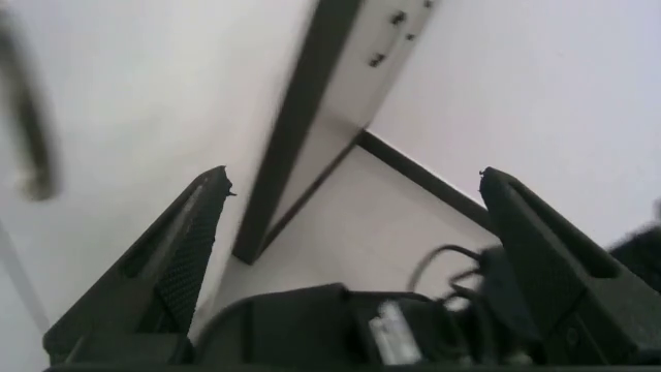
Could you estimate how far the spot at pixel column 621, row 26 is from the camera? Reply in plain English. Estimated at 87 cm.
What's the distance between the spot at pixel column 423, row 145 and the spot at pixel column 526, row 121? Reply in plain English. Straight line: 34 cm.
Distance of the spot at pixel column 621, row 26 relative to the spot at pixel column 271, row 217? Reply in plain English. 104 cm or so.
